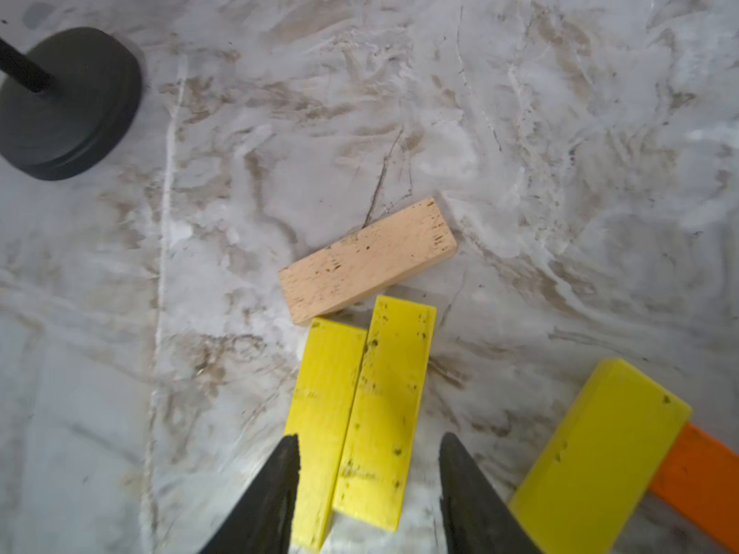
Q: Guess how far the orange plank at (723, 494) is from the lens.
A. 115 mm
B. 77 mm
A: A.
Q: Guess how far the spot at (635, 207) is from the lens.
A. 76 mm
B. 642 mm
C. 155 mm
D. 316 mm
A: C.
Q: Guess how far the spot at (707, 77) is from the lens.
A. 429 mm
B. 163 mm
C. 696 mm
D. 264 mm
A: B.
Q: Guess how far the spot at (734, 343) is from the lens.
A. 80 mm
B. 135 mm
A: B.
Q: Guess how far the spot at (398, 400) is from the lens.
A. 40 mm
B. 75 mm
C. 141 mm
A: C.
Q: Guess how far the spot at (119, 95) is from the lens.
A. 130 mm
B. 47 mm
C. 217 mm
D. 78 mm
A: C.
